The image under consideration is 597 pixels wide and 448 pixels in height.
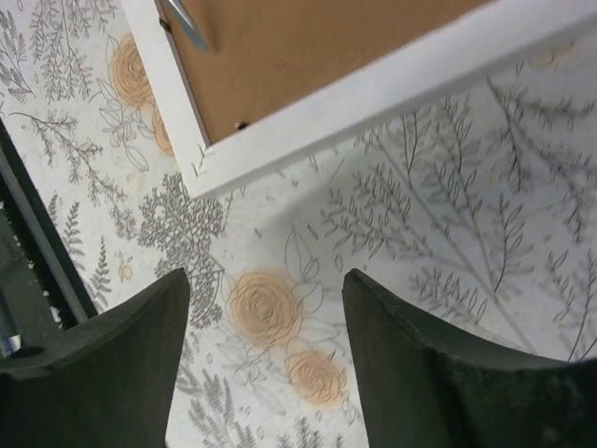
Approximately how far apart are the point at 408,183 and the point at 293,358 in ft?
0.33

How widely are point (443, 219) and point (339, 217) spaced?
0.04m

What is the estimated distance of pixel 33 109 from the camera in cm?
24.8

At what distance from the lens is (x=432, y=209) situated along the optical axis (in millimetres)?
172

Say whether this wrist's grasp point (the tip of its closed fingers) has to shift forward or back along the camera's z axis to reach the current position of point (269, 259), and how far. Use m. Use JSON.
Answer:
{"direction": "forward", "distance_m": 0.052}

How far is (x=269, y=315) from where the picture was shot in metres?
0.20

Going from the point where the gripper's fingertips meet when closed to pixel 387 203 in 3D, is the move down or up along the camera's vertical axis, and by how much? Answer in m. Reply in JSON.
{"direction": "up", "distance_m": 0.029}

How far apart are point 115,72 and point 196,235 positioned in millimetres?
105

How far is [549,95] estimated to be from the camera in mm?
154

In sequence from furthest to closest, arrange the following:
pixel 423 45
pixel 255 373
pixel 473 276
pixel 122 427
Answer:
1. pixel 255 373
2. pixel 473 276
3. pixel 423 45
4. pixel 122 427

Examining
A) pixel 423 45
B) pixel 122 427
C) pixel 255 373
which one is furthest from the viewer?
pixel 255 373

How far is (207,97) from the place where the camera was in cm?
18.0

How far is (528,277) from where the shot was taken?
162 mm

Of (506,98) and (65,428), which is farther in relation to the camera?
(506,98)

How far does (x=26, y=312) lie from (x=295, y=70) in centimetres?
25.3

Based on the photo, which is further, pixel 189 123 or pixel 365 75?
pixel 189 123

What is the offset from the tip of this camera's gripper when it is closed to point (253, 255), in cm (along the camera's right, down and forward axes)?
(-1.1, -0.4, 5.5)

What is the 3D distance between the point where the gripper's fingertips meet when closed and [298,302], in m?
0.05

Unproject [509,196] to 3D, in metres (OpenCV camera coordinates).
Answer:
(0.081, -0.011, 0.161)

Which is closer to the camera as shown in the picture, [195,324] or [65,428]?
[65,428]

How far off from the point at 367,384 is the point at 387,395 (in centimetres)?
2.0

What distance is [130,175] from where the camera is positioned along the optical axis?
226 mm

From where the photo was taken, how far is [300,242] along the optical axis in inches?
7.62

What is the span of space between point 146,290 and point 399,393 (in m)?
0.07

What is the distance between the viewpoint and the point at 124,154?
0.740ft

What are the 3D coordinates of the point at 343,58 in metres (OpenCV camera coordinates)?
(0.017, -0.064, 0.158)

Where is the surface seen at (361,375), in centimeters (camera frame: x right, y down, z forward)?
(1.9, 4.7, 12.6)
